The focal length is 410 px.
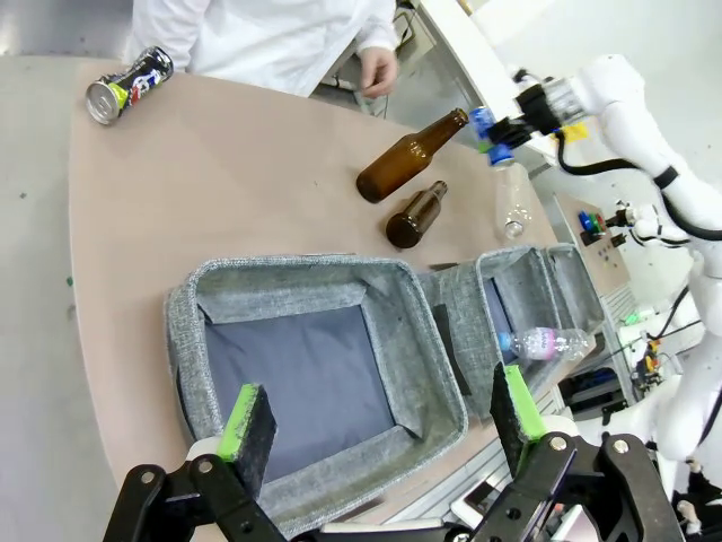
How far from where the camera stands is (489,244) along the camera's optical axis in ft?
2.672

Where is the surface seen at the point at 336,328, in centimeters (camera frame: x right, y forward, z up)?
(-2.8, 46.9, -5.9)

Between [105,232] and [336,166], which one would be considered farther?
[336,166]

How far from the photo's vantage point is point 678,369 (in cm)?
207.2

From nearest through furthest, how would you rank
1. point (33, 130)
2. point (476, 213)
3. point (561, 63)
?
1. point (476, 213)
2. point (33, 130)
3. point (561, 63)

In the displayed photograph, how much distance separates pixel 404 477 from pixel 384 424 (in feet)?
0.345

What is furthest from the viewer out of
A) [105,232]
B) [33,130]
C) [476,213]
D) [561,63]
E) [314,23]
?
[561,63]

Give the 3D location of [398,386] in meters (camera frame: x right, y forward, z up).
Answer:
(0.046, 0.490, -0.135)

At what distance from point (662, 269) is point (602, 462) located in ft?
10.318

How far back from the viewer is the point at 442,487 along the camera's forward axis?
0.654m

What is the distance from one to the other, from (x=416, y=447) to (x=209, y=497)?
0.406 meters

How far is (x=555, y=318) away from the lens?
0.696 metres

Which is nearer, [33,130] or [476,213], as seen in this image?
[476,213]

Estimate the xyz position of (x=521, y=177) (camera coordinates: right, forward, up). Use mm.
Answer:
(477, 1128, 295)

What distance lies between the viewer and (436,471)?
486 mm

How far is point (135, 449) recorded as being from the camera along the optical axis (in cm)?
28.5

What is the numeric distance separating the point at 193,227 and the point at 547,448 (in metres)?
0.398

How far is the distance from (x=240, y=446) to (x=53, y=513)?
3.775 ft

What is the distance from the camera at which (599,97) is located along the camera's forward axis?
565 millimetres

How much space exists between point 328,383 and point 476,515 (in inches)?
17.78

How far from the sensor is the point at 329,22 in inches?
20.97

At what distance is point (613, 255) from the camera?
2.388 meters
